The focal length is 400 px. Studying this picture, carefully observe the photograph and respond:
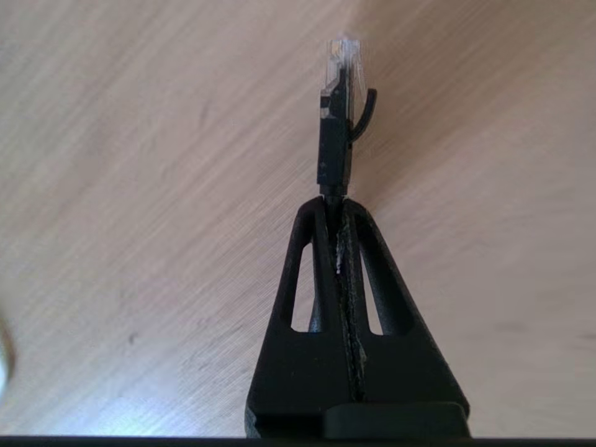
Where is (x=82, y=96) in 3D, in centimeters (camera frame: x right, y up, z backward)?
(-8.0, 4.7, -15.0)

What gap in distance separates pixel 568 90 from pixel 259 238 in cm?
11.0

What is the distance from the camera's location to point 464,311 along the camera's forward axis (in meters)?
0.141

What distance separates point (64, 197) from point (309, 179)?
0.097 metres

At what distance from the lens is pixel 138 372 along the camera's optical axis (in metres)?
0.165

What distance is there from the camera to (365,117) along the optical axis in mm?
133

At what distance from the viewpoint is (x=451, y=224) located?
13.6 cm

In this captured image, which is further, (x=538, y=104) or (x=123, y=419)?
(x=123, y=419)

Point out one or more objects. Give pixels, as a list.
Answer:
- ethernet cable (334,148)

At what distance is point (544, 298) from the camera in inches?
5.38

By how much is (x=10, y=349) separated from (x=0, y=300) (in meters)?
0.022

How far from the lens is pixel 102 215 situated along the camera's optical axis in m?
0.156

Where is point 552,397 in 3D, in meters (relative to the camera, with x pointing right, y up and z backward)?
(0.091, -0.062, -0.143)

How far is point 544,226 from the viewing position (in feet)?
0.434

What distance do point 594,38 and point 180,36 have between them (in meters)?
0.131

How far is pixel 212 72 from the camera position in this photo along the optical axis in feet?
0.464

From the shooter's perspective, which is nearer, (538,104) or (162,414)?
(538,104)
